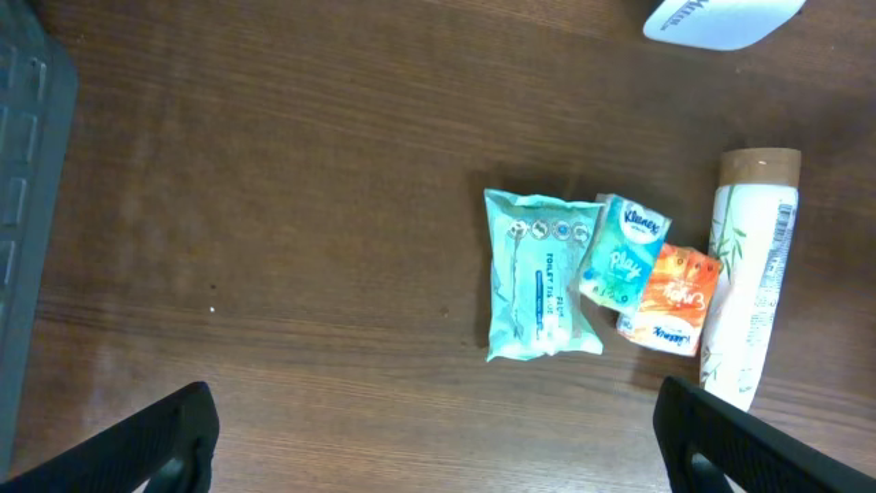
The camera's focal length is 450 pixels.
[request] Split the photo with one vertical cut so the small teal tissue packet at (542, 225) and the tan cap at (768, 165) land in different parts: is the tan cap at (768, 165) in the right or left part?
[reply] right
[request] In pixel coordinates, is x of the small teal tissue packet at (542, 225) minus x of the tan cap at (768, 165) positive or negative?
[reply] negative
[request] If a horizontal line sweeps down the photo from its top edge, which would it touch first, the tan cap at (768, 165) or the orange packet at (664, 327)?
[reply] the tan cap
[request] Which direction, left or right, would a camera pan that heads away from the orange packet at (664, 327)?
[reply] left
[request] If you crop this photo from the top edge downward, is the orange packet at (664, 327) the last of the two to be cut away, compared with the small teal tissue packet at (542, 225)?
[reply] yes
